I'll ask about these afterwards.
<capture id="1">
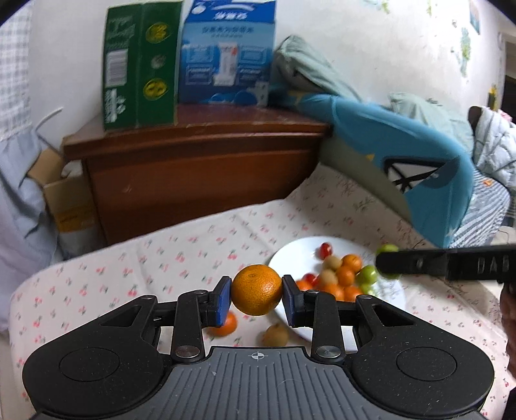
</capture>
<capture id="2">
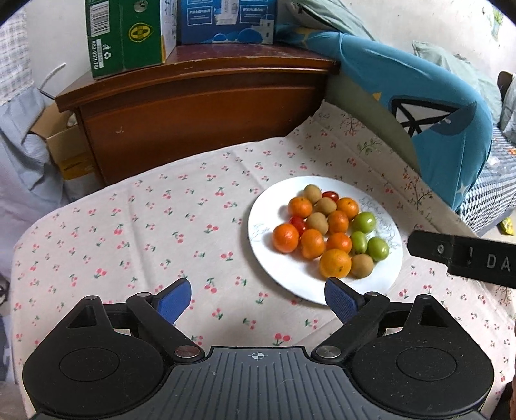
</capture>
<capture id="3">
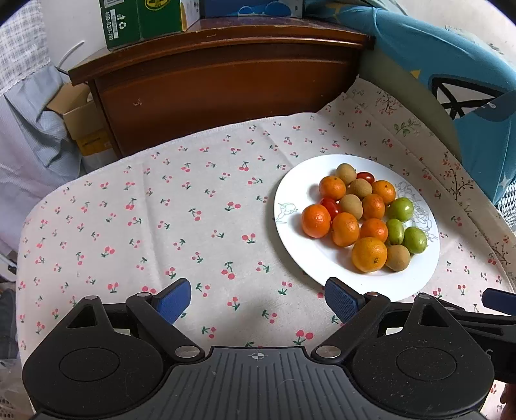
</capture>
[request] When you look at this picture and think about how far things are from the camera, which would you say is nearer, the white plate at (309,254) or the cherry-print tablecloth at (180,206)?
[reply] white plate
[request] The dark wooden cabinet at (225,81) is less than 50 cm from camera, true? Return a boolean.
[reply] true
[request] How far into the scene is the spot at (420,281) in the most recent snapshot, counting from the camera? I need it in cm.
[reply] 20
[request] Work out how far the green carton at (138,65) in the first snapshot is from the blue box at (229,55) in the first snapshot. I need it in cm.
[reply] 33
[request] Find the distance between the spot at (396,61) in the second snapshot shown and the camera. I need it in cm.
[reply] 25
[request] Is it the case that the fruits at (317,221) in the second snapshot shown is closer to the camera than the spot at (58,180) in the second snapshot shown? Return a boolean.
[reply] true
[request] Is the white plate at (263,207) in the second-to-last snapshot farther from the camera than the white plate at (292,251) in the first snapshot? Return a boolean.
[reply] false
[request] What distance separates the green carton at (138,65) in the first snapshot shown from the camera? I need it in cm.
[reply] 25
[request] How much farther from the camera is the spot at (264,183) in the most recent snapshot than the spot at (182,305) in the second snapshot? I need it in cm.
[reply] 17
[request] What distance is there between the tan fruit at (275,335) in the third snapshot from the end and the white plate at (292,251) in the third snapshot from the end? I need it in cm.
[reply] 15
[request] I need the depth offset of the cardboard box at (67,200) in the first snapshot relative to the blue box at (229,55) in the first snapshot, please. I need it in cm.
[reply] -8
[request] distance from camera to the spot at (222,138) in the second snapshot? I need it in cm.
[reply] 43
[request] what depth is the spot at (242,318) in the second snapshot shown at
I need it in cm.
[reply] 23
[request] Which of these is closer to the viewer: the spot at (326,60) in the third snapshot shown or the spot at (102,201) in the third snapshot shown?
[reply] spot at (102,201) in the third snapshot shown
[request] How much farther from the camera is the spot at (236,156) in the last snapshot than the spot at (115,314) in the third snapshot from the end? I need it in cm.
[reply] 25
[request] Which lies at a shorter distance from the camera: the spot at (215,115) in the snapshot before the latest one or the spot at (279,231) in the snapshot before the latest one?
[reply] spot at (279,231) in the snapshot before the latest one
